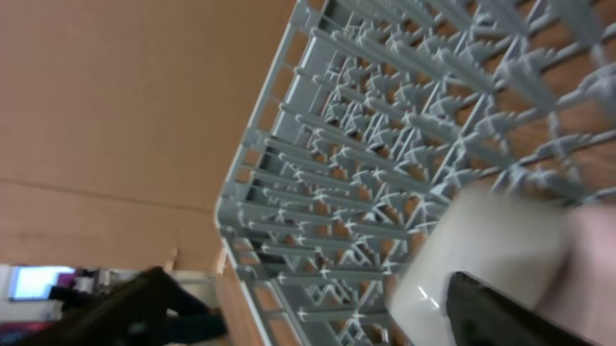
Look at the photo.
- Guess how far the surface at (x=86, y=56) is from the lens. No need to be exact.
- Roughly 44 cm
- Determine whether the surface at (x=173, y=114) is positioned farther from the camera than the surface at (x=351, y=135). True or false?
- True
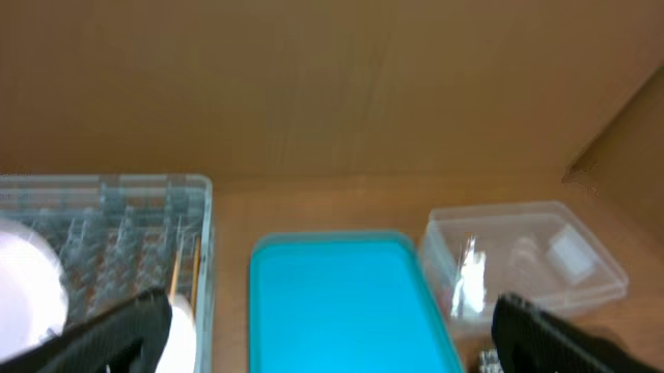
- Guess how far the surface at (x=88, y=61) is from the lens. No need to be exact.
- Roughly 46 cm
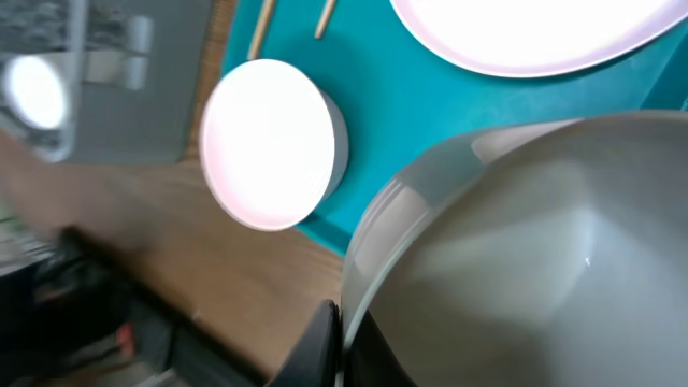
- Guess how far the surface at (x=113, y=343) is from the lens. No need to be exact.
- Roughly 40 cm
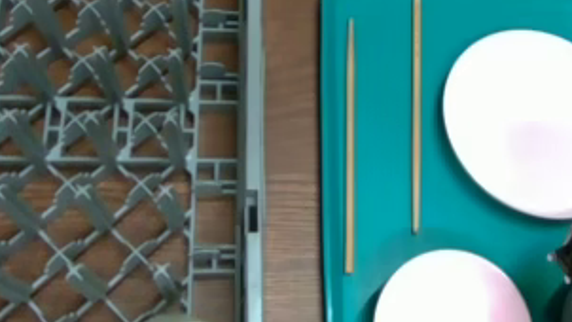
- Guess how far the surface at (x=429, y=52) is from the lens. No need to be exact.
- Roughly 57 cm
